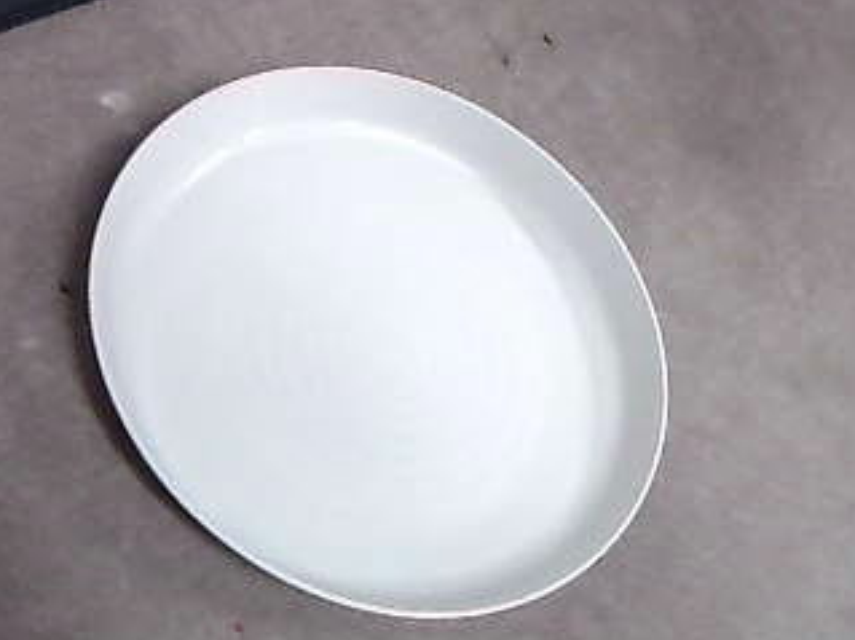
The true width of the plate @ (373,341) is 0.189 metres.
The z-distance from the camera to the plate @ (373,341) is 0.388 metres.
